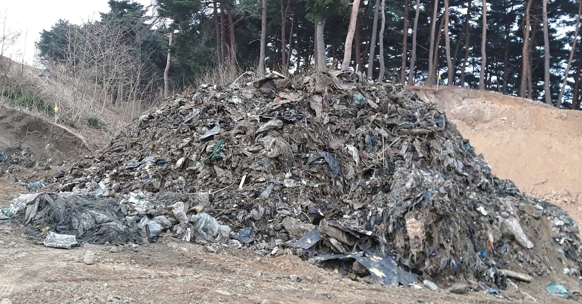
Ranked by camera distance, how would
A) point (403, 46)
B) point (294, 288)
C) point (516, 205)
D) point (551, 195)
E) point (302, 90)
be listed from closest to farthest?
point (294, 288), point (516, 205), point (302, 90), point (551, 195), point (403, 46)

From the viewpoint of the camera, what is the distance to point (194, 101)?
775 centimetres

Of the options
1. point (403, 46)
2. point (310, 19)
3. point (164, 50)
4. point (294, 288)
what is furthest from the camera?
point (164, 50)

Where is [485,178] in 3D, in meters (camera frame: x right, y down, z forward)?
(3.09, 0.42, 5.96)

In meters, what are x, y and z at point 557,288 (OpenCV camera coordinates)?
(3.11, 1.60, 4.38)

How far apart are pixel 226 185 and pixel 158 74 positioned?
19.2 meters

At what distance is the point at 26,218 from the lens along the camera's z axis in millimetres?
4129

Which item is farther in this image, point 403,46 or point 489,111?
point 403,46

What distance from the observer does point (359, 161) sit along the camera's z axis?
5699 millimetres

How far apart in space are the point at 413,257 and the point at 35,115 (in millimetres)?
10654

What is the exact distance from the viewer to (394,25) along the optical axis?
19047 mm

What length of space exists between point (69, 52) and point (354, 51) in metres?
13.4

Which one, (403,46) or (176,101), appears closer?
(176,101)

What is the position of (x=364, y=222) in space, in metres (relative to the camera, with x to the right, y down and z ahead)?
(0.94, 0.91, 4.81)

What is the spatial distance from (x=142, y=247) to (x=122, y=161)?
322 cm

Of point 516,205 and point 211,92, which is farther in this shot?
point 211,92

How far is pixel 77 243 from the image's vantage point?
3.67 metres

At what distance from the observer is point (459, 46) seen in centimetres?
2120

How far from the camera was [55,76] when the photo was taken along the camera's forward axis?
15.1 m

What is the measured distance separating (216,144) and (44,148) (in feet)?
22.0

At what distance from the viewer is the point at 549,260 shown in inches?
188

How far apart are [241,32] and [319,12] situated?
5043mm

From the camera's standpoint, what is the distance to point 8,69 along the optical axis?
497 inches
